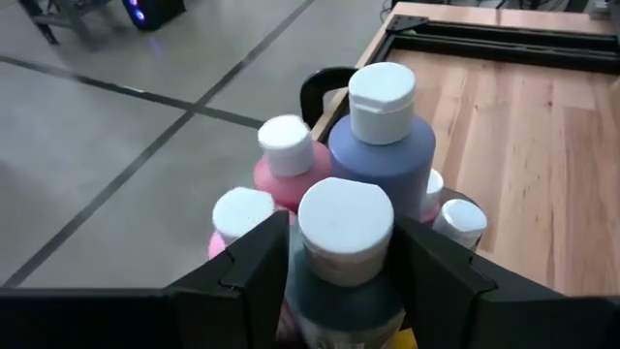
**If a background remover erased everything farther away than the nearer of the white cap at (346, 218) and the tall blue bottle at (381, 145), would the white cap at (346, 218) survive?**
yes

**As the camera sees it, on which side, left or right, is the pink bottle at (286, 159) free to be touched without a sideways swipe also catching the tall blue bottle at (381, 145)?**
left

**Setting something down next to the pink bottle at (286, 159) but not between the tall blue bottle at (381, 145) and the pink bottle at (286, 159), which side of the pink bottle at (286, 159) should it go, left or right?**
left

**If a banner gradually covered the image from the top down, which of the pink bottle at (286, 159) or the white cap at (346, 218) would be hidden first?**
the pink bottle

